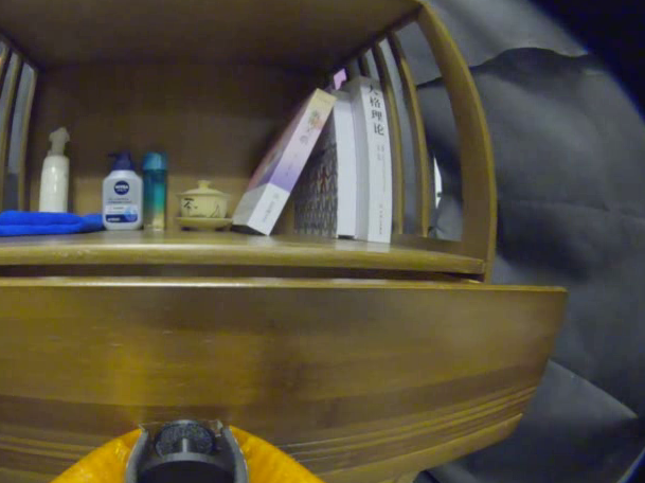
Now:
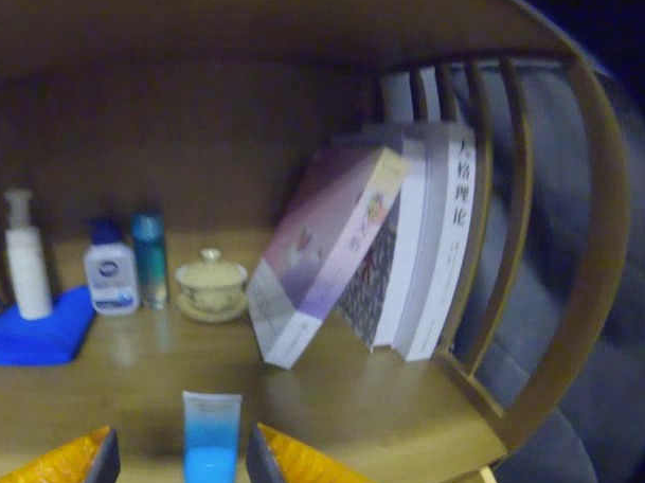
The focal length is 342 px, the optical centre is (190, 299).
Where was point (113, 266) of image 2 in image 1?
[126, 186]
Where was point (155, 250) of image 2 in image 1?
[158, 184]
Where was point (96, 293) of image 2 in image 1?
[108, 208]
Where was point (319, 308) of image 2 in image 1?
[285, 182]
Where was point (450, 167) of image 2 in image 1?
[364, 99]
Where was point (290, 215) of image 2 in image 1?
[264, 156]
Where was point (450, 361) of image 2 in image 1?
[406, 236]
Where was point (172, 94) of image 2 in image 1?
[182, 81]
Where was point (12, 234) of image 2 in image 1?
[48, 159]
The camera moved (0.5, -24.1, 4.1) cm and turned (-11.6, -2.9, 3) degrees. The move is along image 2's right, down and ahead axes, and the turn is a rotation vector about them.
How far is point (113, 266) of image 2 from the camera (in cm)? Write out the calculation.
In image 1: (126, 186)
Lens distortion: too large to triangulate
Estimated depth ≈ 39.7 cm
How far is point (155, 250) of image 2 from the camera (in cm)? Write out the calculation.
In image 1: (158, 184)
Lens distortion: too large to triangulate
Estimated depth ≈ 41.1 cm
